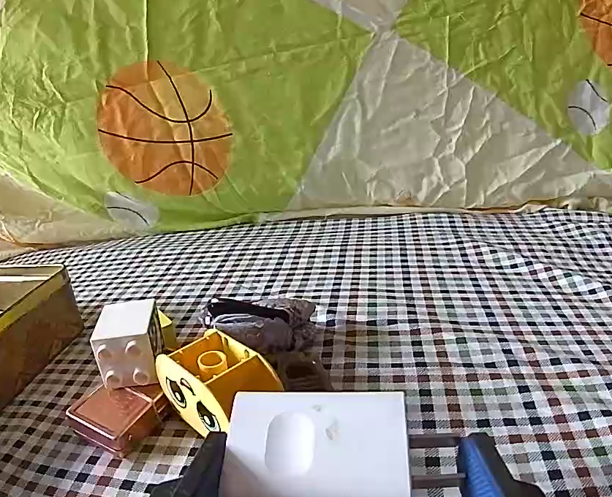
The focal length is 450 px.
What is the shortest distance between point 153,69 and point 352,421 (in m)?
0.45

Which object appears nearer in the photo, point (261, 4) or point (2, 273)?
point (2, 273)

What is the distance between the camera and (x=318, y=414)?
0.11 meters

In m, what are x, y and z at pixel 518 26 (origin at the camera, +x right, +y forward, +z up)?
(0.223, 0.415, 0.256)

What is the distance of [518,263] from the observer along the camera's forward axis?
0.36 m

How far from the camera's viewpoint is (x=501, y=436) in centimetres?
17.8

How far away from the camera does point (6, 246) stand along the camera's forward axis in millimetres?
532

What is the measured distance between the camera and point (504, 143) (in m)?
0.46

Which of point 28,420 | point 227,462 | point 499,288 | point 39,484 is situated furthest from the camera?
point 499,288

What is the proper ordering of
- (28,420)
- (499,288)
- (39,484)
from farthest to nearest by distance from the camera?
(499,288)
(28,420)
(39,484)

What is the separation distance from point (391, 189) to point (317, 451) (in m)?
0.41

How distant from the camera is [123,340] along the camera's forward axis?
0.20 metres

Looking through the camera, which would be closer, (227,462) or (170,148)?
(227,462)

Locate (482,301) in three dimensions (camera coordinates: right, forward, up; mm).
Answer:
(126, 304, -36)

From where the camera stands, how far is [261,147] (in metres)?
0.47

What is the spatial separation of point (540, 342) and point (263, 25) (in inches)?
15.34

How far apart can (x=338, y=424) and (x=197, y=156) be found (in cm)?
41.3

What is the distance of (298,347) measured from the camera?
0.26 m

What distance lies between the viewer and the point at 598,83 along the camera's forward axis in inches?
16.72

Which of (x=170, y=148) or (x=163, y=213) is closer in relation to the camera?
(x=170, y=148)

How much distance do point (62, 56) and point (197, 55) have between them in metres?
0.16

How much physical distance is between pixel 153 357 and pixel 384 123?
13.67 inches

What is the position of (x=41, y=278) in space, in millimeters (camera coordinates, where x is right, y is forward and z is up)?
(-220, 327, -16)
